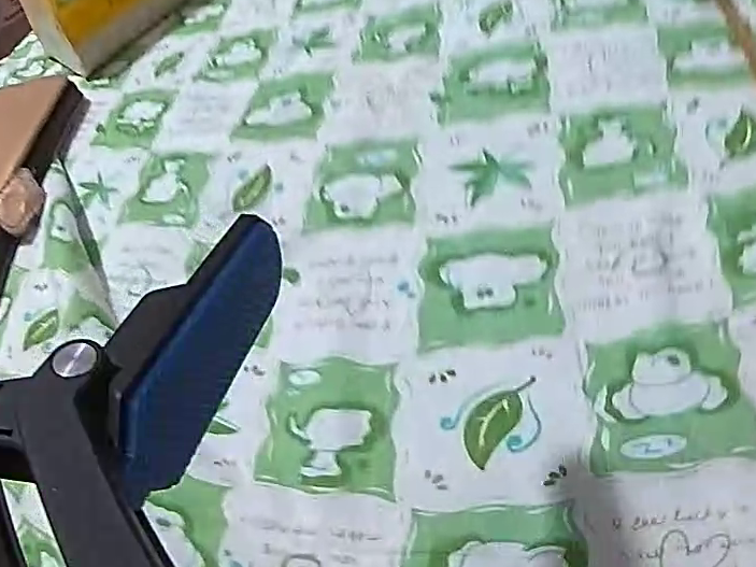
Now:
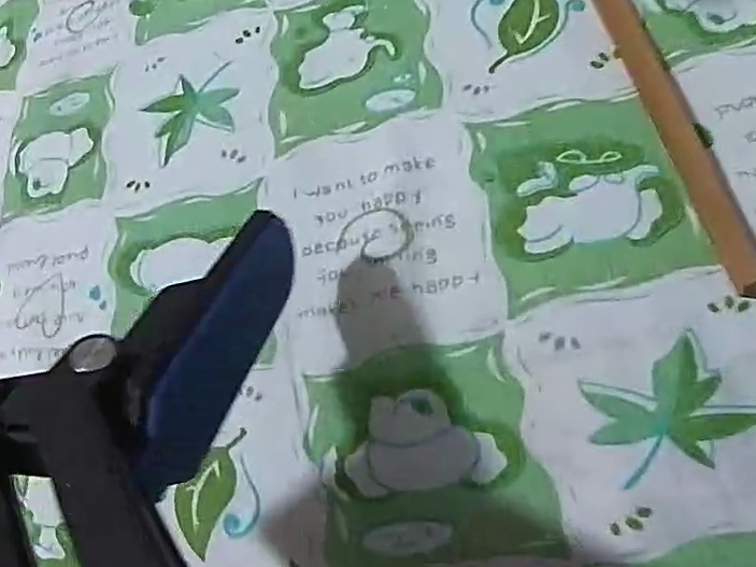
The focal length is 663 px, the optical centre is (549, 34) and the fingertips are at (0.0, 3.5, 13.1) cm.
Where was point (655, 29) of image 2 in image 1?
out of view
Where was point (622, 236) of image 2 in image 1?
out of view
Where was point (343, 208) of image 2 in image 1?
[617, 242]
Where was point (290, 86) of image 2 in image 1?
[575, 165]
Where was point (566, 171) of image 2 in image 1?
out of view
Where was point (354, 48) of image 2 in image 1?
[622, 145]
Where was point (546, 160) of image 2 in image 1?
out of view
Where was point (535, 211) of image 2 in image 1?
[749, 249]
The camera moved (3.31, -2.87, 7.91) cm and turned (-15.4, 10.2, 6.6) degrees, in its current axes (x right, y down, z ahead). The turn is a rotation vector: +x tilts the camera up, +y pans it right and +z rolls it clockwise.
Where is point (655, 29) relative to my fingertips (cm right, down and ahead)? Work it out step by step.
Same point in image 1: out of view, so can't triangulate
Depth ≈ 15.4 cm
Right of the camera = (x − centre x) × depth ÷ focal length = (655 − 549) × 15.4 ÷ 663 = 2.5 cm
Down from the camera = (y − centre y) × depth ÷ focal length = (29 − 34) × 15.4 ÷ 663 = -0.1 cm
Offset = (right, down, depth) − fingertips = (2.5, -0.1, 15.4) − (0.0, 3.5, 13.1) = (2.5, -3.6, 2.3) cm
Between the fingers? no
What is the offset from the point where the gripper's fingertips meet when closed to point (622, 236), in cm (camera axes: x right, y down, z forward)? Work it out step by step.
Same point in image 1: out of view, so can't triangulate
Depth ≈ 12.4 cm
Right of the camera = (x − centre x) × depth ÷ focal length = (622 − 549) × 12.4 ÷ 663 = 1.4 cm
Down from the camera = (y − centre y) × depth ÷ focal length = (236 − 34) × 12.4 ÷ 663 = 3.8 cm
Offset = (right, down, depth) − fingertips = (1.4, 3.8, 12.4) − (0.0, 3.5, 13.1) = (1.4, 0.3, -0.7) cm
Between the fingers? yes
